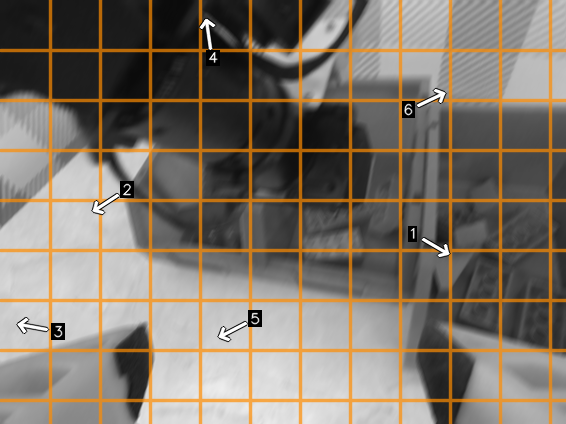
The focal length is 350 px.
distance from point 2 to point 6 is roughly 56 centimeters
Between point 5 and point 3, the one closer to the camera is point 5.
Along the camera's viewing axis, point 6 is 51 centimeters out.
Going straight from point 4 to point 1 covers 32 centimeters.
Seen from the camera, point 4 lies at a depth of 12 centimeters.
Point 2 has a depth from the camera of 54 centimeters.
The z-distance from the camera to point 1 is 35 centimeters.
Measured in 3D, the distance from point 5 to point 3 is 28 centimeters.
